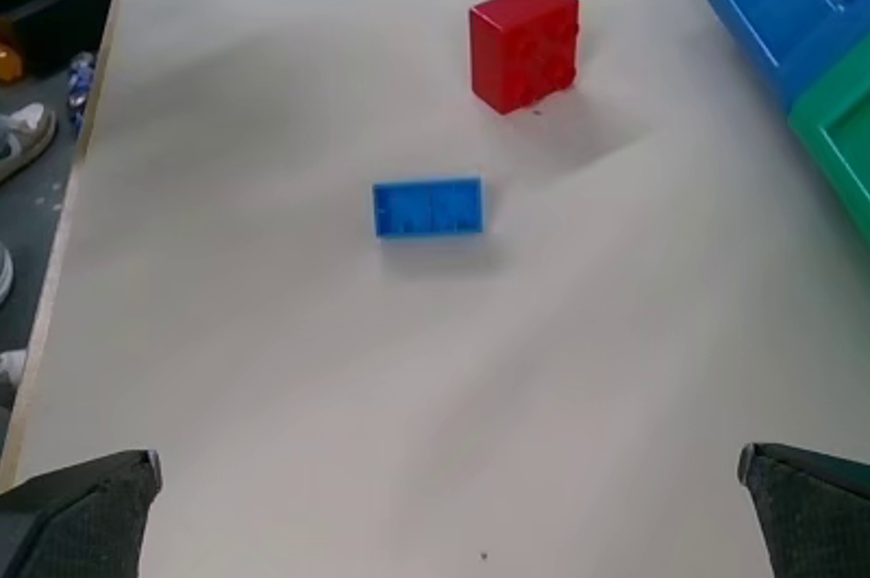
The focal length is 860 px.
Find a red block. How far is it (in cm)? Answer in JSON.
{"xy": [525, 31], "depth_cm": 27.2}
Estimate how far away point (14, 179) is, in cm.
144.1
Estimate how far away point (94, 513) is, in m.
0.082
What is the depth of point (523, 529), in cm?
20.4
